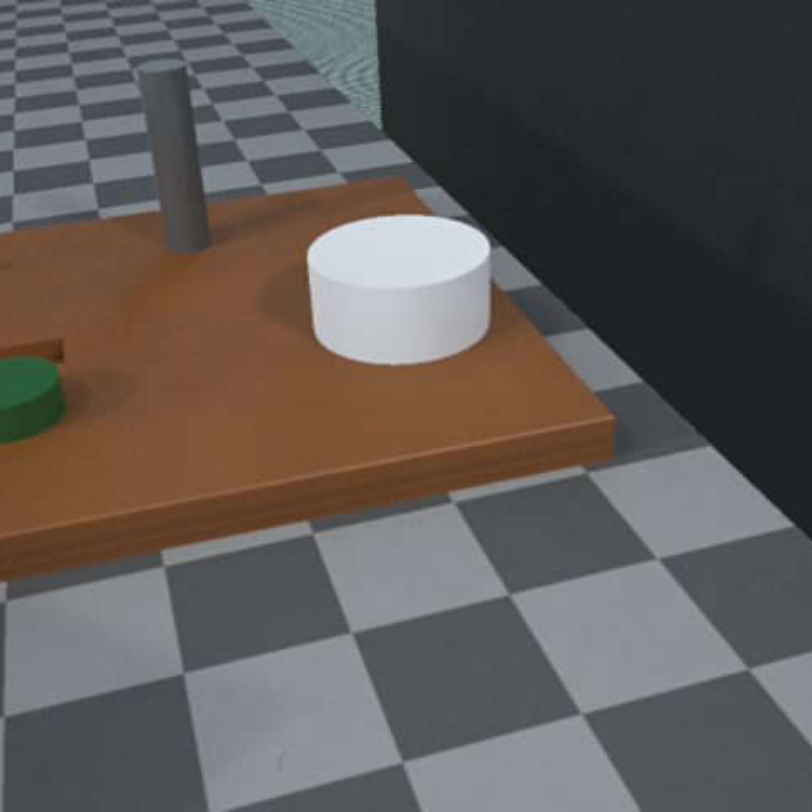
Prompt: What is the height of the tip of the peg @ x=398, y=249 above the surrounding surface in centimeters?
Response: around 2.1 centimeters

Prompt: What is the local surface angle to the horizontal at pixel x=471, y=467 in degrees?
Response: around 90 deg

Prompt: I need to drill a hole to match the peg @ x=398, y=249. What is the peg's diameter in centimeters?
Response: around 4.8 centimeters

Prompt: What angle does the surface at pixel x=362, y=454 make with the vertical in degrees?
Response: around 90 deg

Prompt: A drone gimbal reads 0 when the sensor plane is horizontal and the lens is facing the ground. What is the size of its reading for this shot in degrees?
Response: around 59 deg

